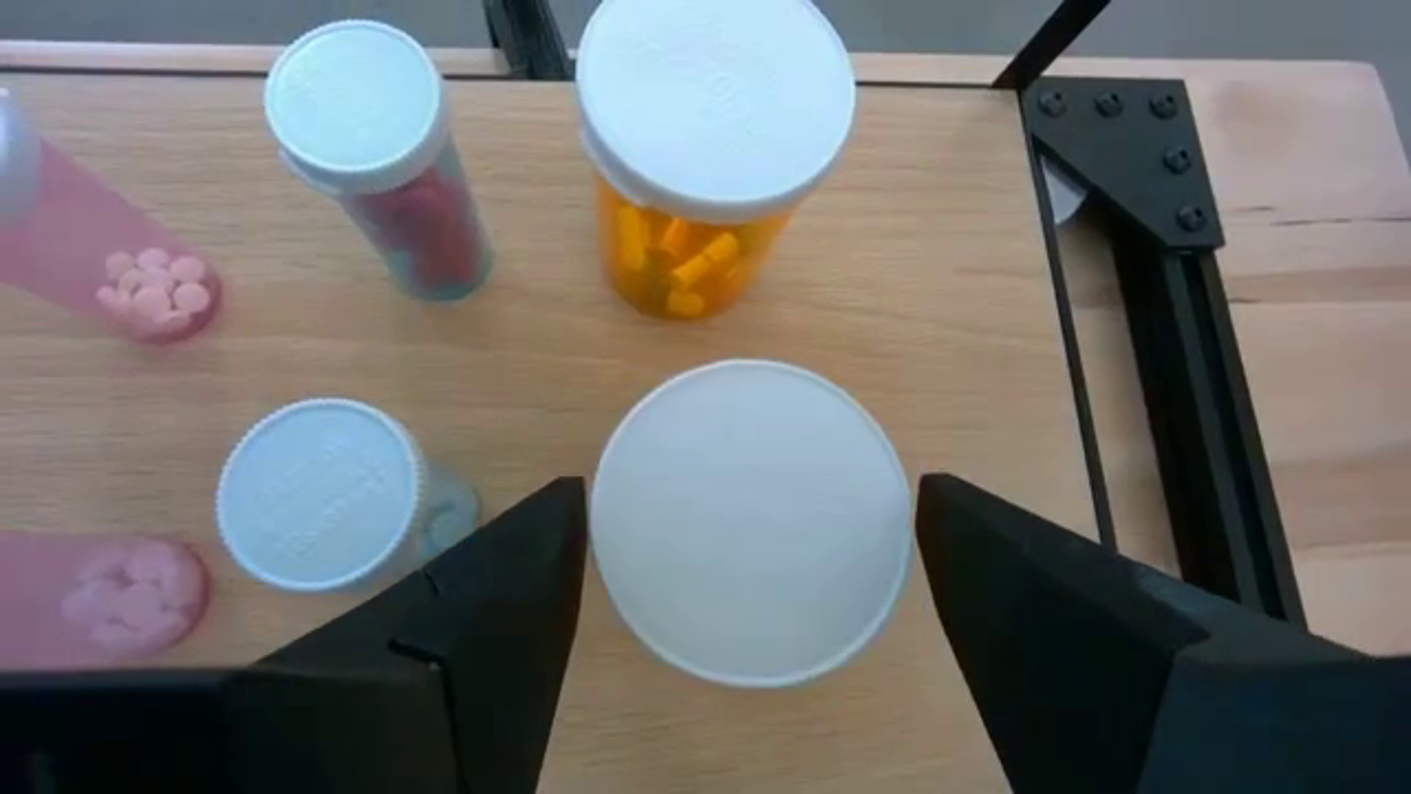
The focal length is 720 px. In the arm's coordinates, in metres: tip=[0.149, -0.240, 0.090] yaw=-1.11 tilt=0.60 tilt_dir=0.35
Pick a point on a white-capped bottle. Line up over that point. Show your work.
White-capped bottle: pixel (750, 523)
Where the gripper would land: (772, 518)
Offset right in the image ≈ -0.005 m
Offset up in the image ≈ -0.002 m
Image right, in the arm's axes = (cos(yaw), sin(yaw)) = (cos(-1.11), sin(-1.11)) = (0.445, -0.896)
Image up, in the arm's axes = (-sin(yaw), cos(yaw)) = (0.896, 0.445)
Move = offset right × image right + offset up × image up = -0.005 × (0.445, -0.896) + (-0.002) × (0.896, 0.445) = (-0.004, 0.004) m
Goal = tip + move = (0.149, -0.240) + (-0.004, 0.004) = (0.145, -0.236) m
Length of the move = √((-0.004)² + 0.004²) = 0.006 m
Lined up already (within 0.02 m)? 0.006 < 0.02, so yes
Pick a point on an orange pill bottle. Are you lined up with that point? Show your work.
Orange pill bottle: pixel (711, 164)
Where the gripper would land: (772, 518)
Offset right in the image ≈ -0.010 m
Offset up in the image ≈ 0.053 m
Image right, in the arm's axes = (cos(yaw), sin(yaw)) = (cos(-1.11), sin(-1.11)) = (0.445, -0.896)
Image up, in the arm's axes = (-sin(yaw), cos(yaw)) = (0.896, 0.445)
Move = offset right × image right + offset up × image up = -0.010 × (0.445, -0.896) + 0.053 × (0.896, 0.445) = (0.043, 0.033) m
Goal = tip + move = (0.149, -0.240) + (0.043, 0.033) = (0.192, -0.207) m
Length of the move = √(0.043² + 0.033²) = 0.054 m
Lined up (within 0.02 m)? 0.054 ≥ 0.02, so no
